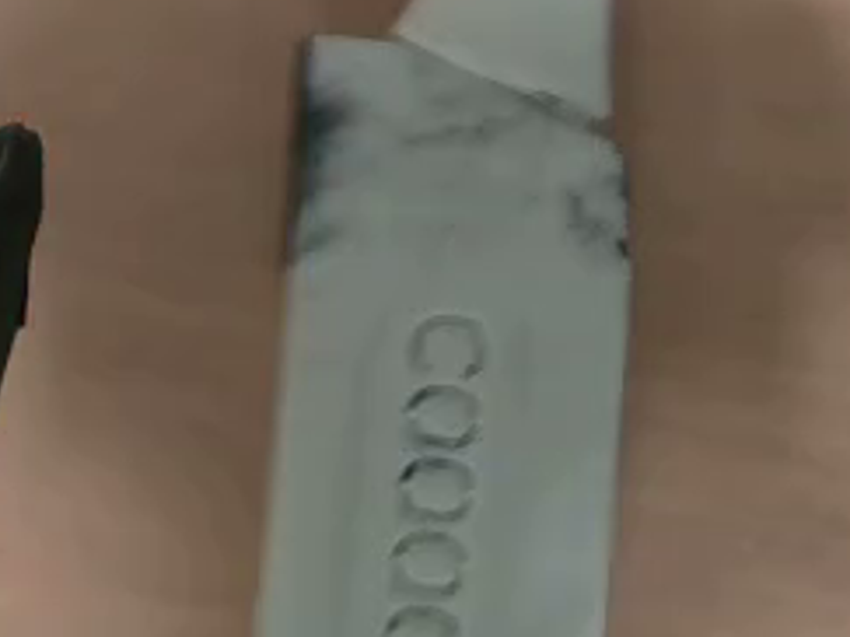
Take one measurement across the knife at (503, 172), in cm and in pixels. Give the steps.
Physical span ≈ 4.0 cm
Opposite edges: (296, 156), (624, 182)
Span in pixels = √((624 − 296)² + (182 − 156)²) = 329 px
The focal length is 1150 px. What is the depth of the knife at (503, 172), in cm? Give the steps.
Distance from the camera = focal length × physical span ÷ span in pixels = 1150 × 4.0 ÷ 329 = 14.0 cm
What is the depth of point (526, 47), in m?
0.143
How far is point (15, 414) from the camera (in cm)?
15.6
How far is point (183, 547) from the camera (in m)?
0.153
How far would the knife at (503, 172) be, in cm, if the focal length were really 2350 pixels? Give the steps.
Distance from the camera = focal length × physical span ÷ span in pixels = 2350 × 4.0 ÷ 329 = 28.6 cm
